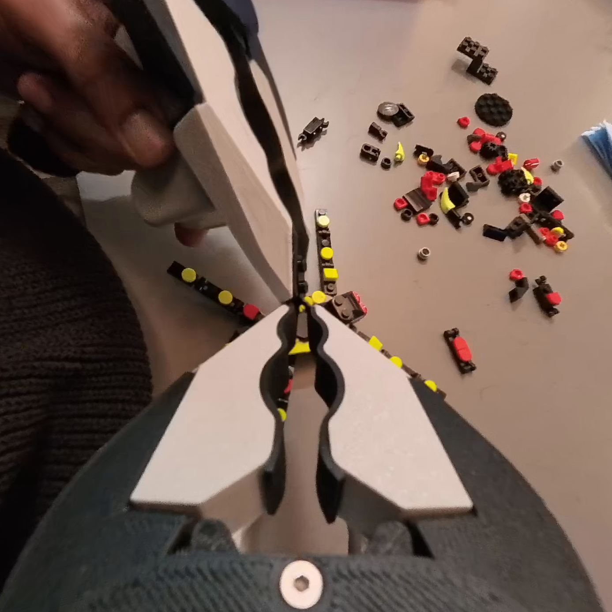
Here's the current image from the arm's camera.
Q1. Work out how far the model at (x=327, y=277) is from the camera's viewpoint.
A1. 8.6 inches.

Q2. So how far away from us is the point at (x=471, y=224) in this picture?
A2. 10.6 inches.

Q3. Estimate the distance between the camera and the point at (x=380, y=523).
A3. 2.5 inches.

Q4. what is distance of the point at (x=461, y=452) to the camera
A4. 2.8 inches.

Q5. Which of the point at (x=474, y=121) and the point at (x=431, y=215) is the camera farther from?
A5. The point at (x=474, y=121).

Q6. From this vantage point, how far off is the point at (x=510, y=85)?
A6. 13.2 inches.

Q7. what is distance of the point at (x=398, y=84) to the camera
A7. 12.4 inches.

